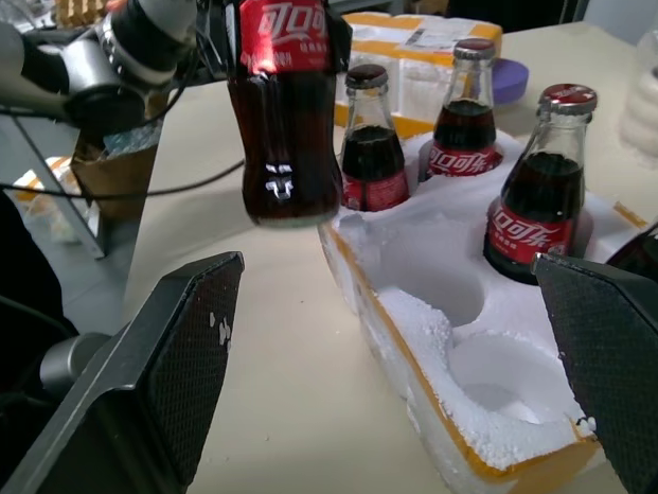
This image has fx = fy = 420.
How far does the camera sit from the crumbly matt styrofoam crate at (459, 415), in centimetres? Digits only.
18.5
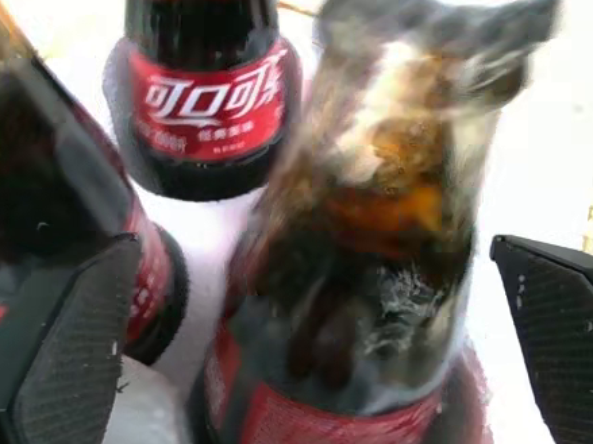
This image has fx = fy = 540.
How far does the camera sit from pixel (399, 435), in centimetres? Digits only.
10.3
